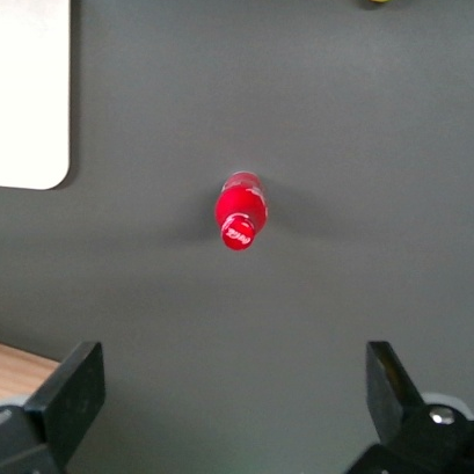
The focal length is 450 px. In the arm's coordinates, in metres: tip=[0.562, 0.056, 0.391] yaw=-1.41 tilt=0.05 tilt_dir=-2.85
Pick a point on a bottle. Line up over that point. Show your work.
Bottle: pixel (241, 212)
Spot straight below the gripper: (245, 211)
Gap right in the image: about -0.003 m
Gap up in the image: about -0.001 m
Image right, in the arm's axes = (cos(yaw), sin(yaw)) = (cos(-1.41), sin(-1.41)) = (0.160, -0.987)
Image up, in the arm's axes = (-sin(yaw), cos(yaw)) = (0.987, 0.160)
Move = gap right * image right + gap up * image up = -0.003 * (0.160, -0.987) + (-0.001) * (0.987, 0.160) = (-0.001, 0.003) m
Target = tip + move = (0.562, 0.056) + (-0.001, 0.003) = (0.561, 0.059) m
Distance to move = sqrt((-0.001)^2 + 0.003^2) = 0.003 m
Lined up before the move (within 0.02 m)? 0.003 < 0.02, so yes
